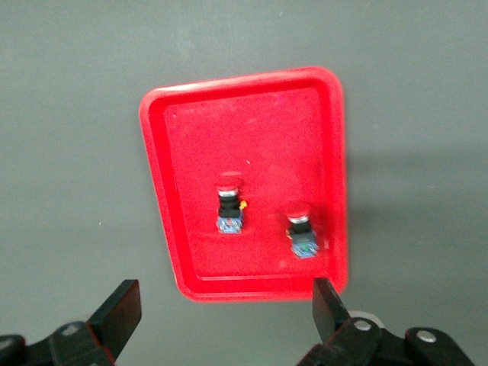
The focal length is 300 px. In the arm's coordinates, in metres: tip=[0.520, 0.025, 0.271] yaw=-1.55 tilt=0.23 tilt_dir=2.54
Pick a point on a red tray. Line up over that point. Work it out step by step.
Red tray: at (268, 129)
Going straight down, the gripper lands at: (264, 176)
Error right in the image ≈ 0.005 m
Error up in the image ≈ 0.069 m
Image right, in the arm's axes = (cos(yaw), sin(yaw)) = (cos(-1.55), sin(-1.55)) = (0.021, -1.000)
Image up, in the arm's axes = (-sin(yaw), cos(yaw)) = (1.000, 0.021)
Move = error right · image right + error up · image up = 0.005 · (0.021, -1.000) + 0.069 · (1.000, 0.021) = (0.069, -0.004) m
Goal = tip + move = (0.520, 0.025) + (0.069, -0.004) = (0.589, 0.021) m
Length of the move = √(0.069² + (-0.004)²) = 0.069 m
Lined up before the move (within 0.02 m)? 0.069 ≥ 0.02, so no
